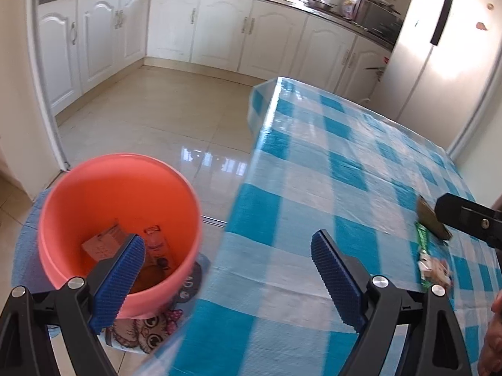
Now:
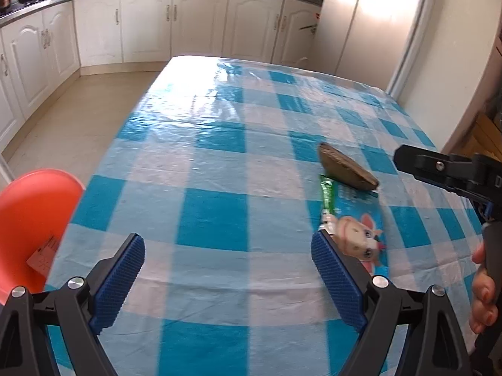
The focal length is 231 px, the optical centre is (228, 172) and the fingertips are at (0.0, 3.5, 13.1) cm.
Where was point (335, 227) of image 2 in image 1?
[431, 265]
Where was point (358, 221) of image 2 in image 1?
[440, 263]
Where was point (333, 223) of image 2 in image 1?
[430, 261]
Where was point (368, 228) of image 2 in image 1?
[445, 269]
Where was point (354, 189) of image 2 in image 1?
[437, 237]
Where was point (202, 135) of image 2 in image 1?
[334, 167]
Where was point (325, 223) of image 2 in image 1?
[424, 261]
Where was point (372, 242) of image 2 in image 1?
[448, 280]
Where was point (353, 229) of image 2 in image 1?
[439, 267]
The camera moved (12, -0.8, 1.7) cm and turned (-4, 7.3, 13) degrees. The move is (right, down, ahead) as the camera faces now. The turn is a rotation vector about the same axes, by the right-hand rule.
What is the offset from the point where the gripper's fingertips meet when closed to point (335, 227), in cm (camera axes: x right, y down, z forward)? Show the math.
In image 1: (431, 265)
Lens distortion: too large to triangulate
Depth ~ 17.1 cm
Right of the camera ~ 8.8 cm
Down from the camera ~ 4.6 cm
From the fingertips = (right, down, depth) - fingertips = (8.8, 4.6, 17.1) - (0.0, 3.5, 13.1) = (8.8, 1.1, 4.0) cm
Is that point where the fingertips would close? no
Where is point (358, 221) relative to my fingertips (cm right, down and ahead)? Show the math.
In image 1: (440, 263)
Lens distortion: too large to triangulate
Depth ~ 18.2 cm
Right of the camera ~ 11.8 cm
Down from the camera ~ 4.5 cm
From the fingertips = (right, down, depth) - fingertips = (11.8, 4.5, 18.2) - (0.0, 3.5, 13.1) = (11.8, 1.0, 5.1) cm
Is that point where the fingertips would close? no
